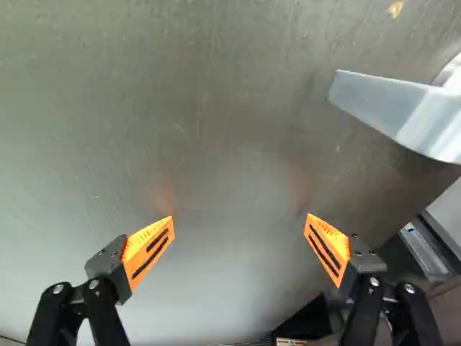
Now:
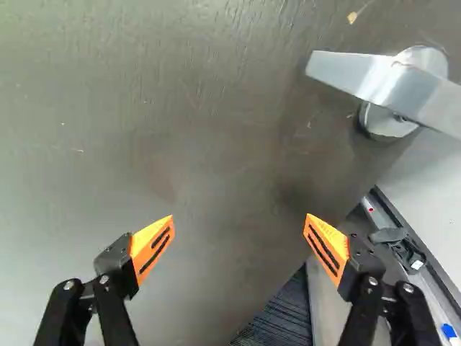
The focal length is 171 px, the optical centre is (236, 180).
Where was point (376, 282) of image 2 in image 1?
on the gripper
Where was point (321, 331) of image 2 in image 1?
hidden
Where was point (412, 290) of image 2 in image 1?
on the gripper
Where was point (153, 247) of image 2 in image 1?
on the gripper
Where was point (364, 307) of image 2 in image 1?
on the gripper
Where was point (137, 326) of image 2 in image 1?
[185, 247]
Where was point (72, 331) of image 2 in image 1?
on the gripper
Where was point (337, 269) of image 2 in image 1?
on the gripper
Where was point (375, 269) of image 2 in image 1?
on the gripper
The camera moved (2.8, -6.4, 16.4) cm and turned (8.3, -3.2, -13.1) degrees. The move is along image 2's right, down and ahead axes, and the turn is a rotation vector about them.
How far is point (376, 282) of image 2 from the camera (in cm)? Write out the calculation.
In image 1: it moves with the camera, so can't triangulate
Estimated depth ≈ 10.2 cm
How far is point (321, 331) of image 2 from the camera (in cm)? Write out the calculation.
In image 1: hidden, so can't triangulate
Estimated depth ≈ 83.6 cm
